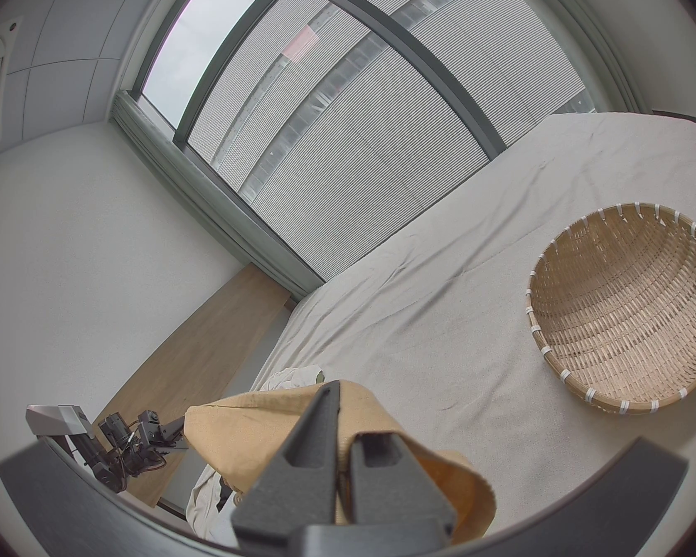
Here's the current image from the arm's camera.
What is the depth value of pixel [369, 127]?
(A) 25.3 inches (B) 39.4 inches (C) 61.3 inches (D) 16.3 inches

(B) 39.4 inches

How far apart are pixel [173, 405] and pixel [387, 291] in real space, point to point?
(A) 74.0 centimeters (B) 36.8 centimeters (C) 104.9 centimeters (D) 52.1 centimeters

(C) 104.9 centimeters

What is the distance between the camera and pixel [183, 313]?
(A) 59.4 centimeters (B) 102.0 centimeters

(B) 102.0 centimeters

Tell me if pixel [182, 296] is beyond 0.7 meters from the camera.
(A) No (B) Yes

(B) Yes

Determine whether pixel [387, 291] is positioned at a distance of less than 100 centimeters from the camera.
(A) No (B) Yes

(B) Yes

